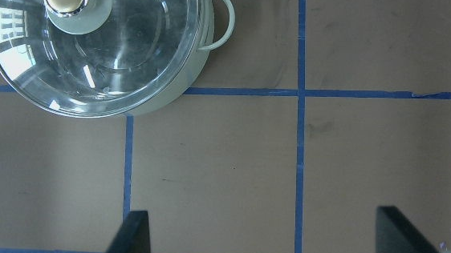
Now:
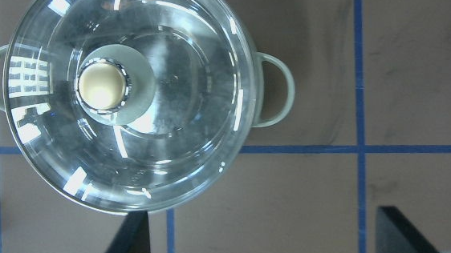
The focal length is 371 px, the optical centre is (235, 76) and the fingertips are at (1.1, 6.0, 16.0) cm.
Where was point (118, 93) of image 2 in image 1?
[78, 0]
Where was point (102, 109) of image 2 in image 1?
[62, 11]
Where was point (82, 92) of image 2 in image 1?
out of view
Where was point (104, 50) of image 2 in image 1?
out of view
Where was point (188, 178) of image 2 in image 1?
[140, 90]
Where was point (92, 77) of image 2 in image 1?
out of view
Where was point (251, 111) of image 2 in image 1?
[196, 32]
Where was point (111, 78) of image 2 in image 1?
out of view
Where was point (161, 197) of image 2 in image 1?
[116, 106]
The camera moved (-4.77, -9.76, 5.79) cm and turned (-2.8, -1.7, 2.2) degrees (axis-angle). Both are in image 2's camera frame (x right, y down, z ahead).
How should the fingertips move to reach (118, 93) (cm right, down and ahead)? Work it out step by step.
Same point in image 1: (78, 0)
Lens distortion: small
Corrected for the turn = (78, 0) rotated by (2.8, 1.7, -2.2) degrees = (86, -12)
Parallax in y = -12 - 93 = -105 px
Pixels from centre = -12 - 76 = -88 px
Depth = (focal length · move down - pixels from centre · move ahead) / parallax = (371 · (-9.76) - (-88) · 5.79) / (-105) = (-3620.96 - (-509.52)) / (-105) = -3111.44 / (-105) = 29.6 cm
Right of the camera = (x - centre x) · depth / focal length = (118 - 235) · 29.6 / 371 = -9.3 cm
Down from the camera = (y - centre y) · depth / focal length = (93 - 76) · 29.6 / 371 = 1.4 cm
Offset = (right, down, depth) - fingertips = (-9.3, 1.4, 29.6) - (1.1, 6.0, 16.0) = (-10.4, -4.6, 13.6) cm
Between the fingers? no
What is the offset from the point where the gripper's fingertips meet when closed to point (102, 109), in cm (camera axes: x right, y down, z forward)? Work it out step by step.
Same point in image 1: (62, 11)
Lens distortion: small
Corrected for the turn = (62, 11) rotated by (2.8, 1.7, -2.2) degrees = (71, 0)
Parallax in y = 0 - 109 = -109 px
Pixels from centre = 0 - 76 = -76 px
Depth = (focal length · move down - pixels from centre · move ahead) / parallax = (371 · (-9.76) - (-76) · 5.79) / (-109) = (-3620.96 - (-440.04)) / (-109) = -3180.92 / (-109) = 29.2 cm
Right of the camera = (x - centre x) · depth / focal length = (102 - 235) · 29.2 / 371 = -10.5 cm
Down from the camera = (y - centre y) · depth / focal length = (109 - 76) · 29.2 / 371 = 2.6 cm
Offset = (right, down, depth) - fingertips = (-10.5, 2.6, 29.2) - (1.1, 6.0, 16.0) = (-11.6, -3.4, 13.2) cm
Between the fingers? no
